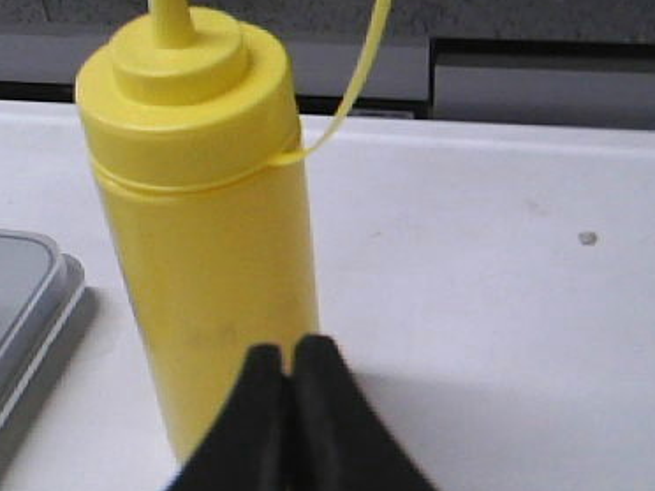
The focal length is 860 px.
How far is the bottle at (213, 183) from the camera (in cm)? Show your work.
Actual span: about 5.8 cm
Edges: (106, 209), (301, 163)
Span in the image = sqrt((301 - 106)^2 + (209 - 163)^2) = 200 px
Distance from the camera = focal length * actual span / span in the image = 860 * 5.8 / 200 = 24.9 cm
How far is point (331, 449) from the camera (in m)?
0.08
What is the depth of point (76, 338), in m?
0.39
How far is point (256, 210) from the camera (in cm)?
24.6
